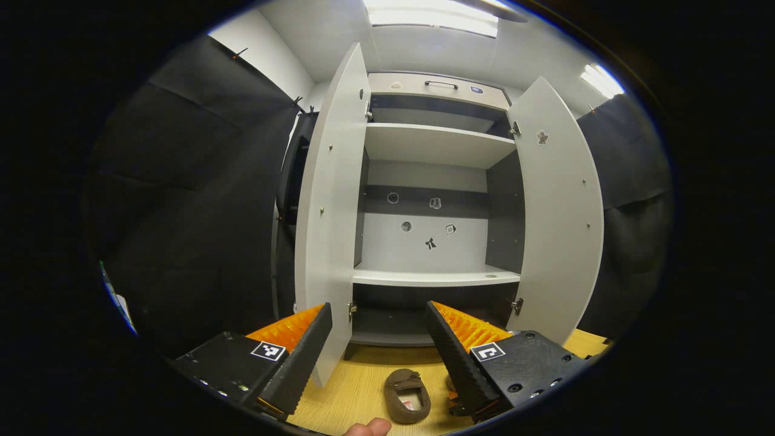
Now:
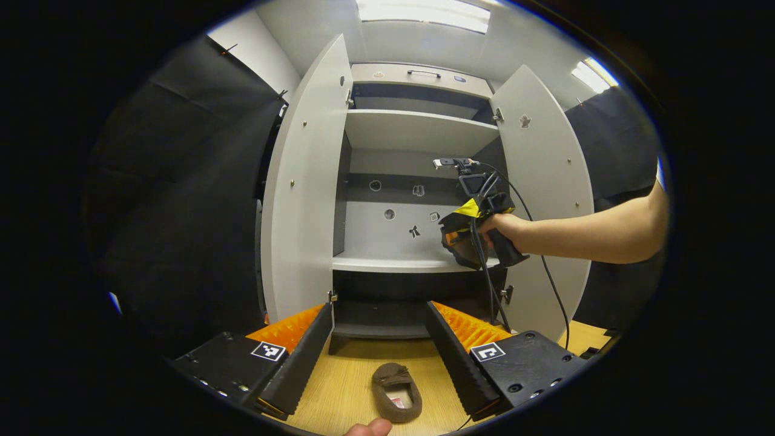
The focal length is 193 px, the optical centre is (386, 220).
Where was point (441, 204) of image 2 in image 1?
[457, 216]
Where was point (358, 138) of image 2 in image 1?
[376, 151]
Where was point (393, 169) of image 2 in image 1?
[411, 181]
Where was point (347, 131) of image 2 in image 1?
[366, 144]
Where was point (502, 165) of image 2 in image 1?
[518, 179]
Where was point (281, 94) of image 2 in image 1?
[296, 101]
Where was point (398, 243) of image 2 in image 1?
[414, 256]
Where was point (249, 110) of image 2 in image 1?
[264, 117]
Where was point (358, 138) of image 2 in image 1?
[376, 150]
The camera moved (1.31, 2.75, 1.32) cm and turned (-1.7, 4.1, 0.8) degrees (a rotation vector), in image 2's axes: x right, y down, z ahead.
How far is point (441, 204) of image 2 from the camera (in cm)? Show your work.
Match in image 1: (457, 216)
Lens distortion: small
Corrected for the turn = (457, 216) rotated by (1.7, -4.1, -0.8) degrees = (442, 210)
Parallax in y = 210 - 204 = 6 px, too small to triangulate
Depth ≈ 67.7 cm
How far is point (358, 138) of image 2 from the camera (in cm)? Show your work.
Match in image 1: (376, 150)
Lens distortion: too large to triangulate
Depth ≈ 59.0 cm
